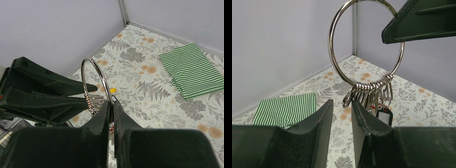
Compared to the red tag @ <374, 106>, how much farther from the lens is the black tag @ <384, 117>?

2.3 centimetres.

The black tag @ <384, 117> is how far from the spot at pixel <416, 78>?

69.6 centimetres.

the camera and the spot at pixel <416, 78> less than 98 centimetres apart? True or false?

True.

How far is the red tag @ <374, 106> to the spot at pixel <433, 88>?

72.1 centimetres.

